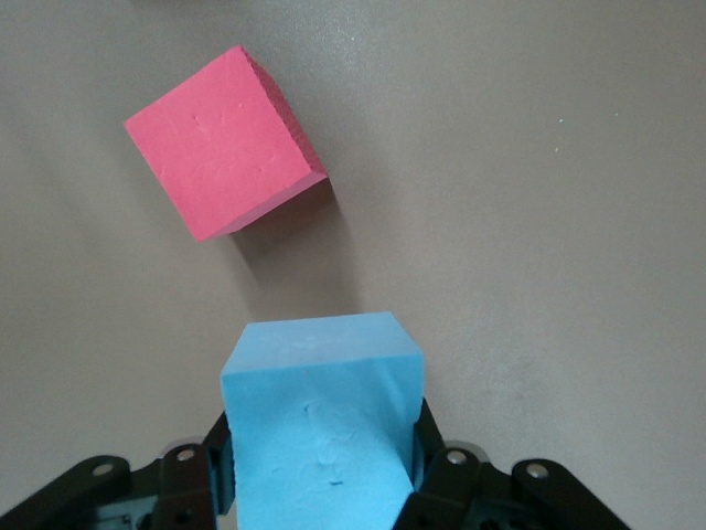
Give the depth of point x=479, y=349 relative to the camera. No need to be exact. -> 255 millimetres
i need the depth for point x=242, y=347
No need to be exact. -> 144 millimetres
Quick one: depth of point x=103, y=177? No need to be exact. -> 248 millimetres
